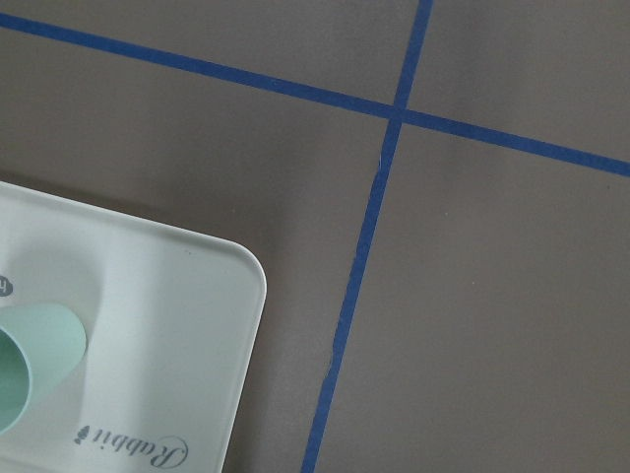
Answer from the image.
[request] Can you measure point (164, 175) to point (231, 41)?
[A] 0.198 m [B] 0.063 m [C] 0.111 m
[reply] C
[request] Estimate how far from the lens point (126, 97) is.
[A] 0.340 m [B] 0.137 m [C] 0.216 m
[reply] A
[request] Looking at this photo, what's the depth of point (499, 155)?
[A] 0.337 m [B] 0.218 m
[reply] A
